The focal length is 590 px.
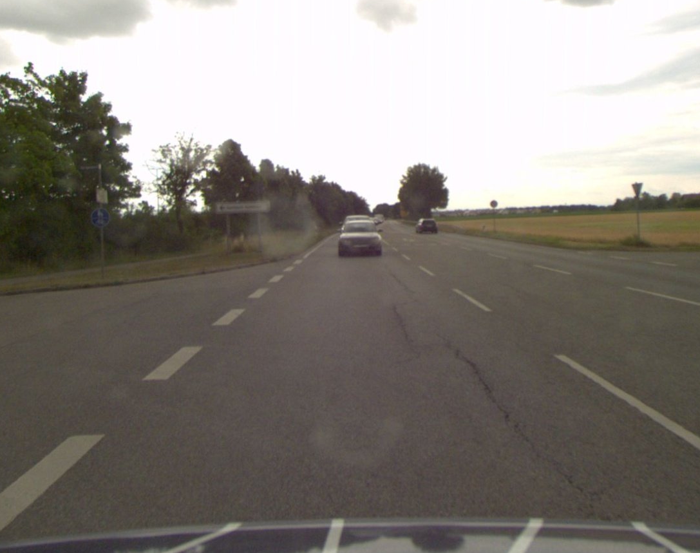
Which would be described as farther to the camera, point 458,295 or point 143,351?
point 458,295

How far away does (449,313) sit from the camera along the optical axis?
9.98 metres

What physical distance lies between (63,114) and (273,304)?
2343 centimetres

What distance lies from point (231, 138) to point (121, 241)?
23237mm

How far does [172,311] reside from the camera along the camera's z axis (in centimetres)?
1133

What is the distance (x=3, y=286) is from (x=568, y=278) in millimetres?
17398

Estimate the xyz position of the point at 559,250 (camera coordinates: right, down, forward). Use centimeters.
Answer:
(933, -124, 2638)

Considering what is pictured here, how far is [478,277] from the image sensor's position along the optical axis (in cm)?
1551

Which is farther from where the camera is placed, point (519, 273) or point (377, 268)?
point (377, 268)

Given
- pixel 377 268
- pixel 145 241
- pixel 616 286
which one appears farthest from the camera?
pixel 145 241

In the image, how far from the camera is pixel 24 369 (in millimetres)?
7142

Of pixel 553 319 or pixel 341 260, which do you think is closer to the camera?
pixel 553 319

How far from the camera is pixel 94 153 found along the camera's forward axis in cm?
2935

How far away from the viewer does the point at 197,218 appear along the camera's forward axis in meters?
46.5

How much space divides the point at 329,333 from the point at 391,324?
1038mm

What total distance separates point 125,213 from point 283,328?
1219 inches

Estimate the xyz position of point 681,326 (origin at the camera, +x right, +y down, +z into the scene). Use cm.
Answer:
(478, 69, 866)

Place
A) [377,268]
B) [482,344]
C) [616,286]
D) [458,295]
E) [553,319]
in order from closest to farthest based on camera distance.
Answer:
[482,344], [553,319], [458,295], [616,286], [377,268]

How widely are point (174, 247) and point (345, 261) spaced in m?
19.9

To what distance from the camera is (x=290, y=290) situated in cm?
1357

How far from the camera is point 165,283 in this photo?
1692cm

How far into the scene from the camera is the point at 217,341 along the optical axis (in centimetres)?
824

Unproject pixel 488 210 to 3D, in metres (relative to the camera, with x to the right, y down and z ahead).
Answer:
(10.95, -5.24, 46.29)
